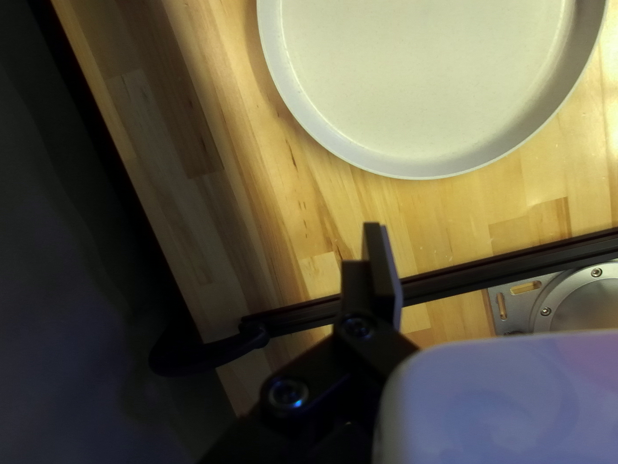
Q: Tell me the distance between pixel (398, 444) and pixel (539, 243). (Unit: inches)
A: Approximately 15.4 in.
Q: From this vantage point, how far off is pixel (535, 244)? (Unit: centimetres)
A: Approximately 40.4 cm.
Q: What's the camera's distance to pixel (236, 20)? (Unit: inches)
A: Approximately 14.1 in.
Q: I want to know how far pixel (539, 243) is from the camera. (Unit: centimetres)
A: Approximately 40.3 cm.
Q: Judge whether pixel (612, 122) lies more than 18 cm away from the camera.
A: Yes.
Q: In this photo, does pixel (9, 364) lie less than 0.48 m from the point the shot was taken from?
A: Yes.
